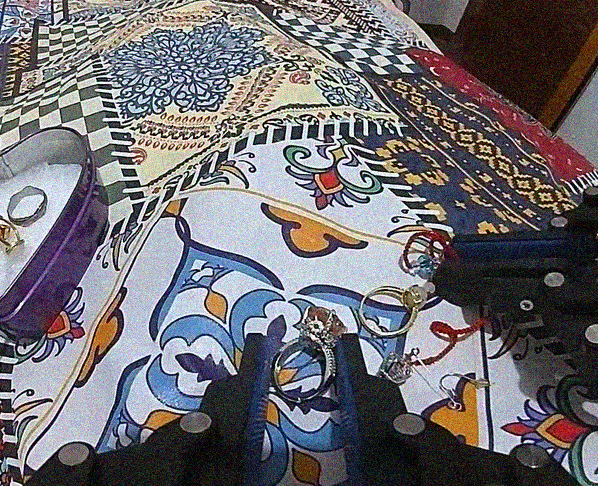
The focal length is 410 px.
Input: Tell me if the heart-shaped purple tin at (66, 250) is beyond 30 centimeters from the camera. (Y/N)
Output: N
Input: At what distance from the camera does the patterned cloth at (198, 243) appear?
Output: 14.9 centimeters
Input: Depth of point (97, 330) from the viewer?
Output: 13.8 centimeters
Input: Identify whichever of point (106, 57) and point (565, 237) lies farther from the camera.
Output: point (106, 57)
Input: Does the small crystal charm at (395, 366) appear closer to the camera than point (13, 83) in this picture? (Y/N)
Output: Y
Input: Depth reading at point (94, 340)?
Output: 13.5 centimeters
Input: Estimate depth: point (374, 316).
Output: 13.6 centimeters
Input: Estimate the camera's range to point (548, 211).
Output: 20.3 centimeters
